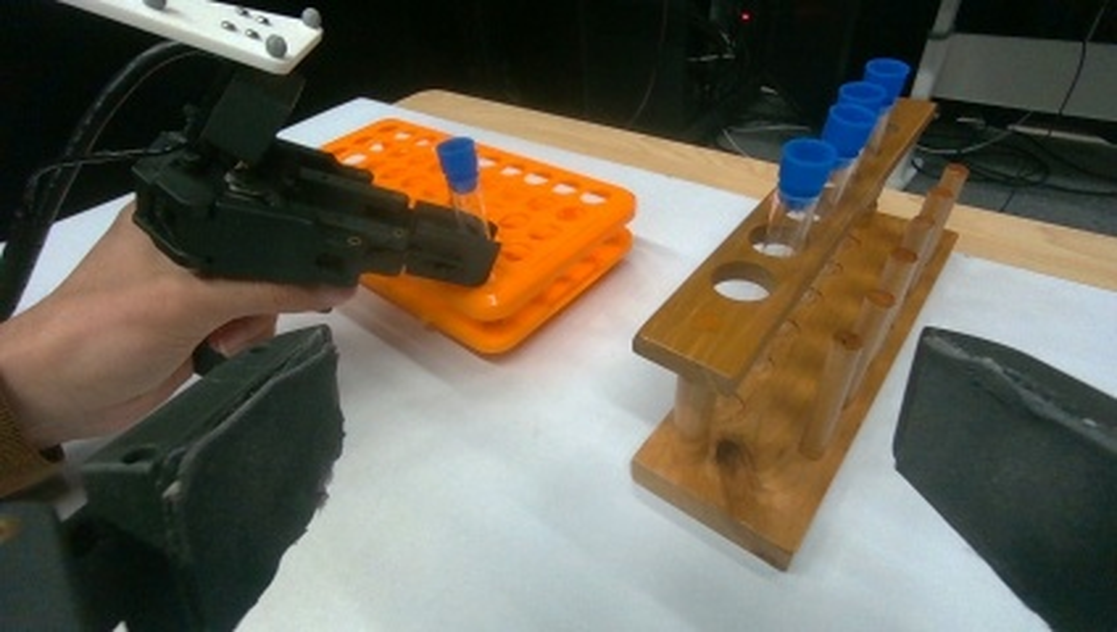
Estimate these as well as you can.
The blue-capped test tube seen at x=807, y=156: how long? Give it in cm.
About 4.1 cm.

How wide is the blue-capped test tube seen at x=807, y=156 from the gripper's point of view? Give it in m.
About 0.014 m.

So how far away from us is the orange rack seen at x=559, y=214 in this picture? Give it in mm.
About 323 mm.

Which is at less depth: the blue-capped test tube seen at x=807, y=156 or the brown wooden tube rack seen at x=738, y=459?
The blue-capped test tube.

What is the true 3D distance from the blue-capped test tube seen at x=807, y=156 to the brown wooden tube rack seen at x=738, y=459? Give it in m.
About 0.117 m.

